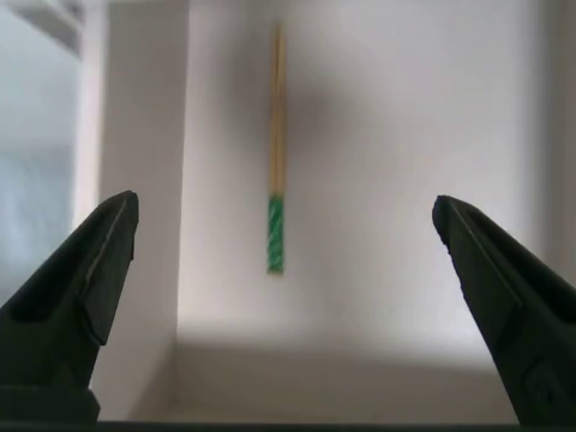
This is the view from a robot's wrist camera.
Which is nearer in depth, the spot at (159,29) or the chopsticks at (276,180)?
The spot at (159,29) is closer to the camera.
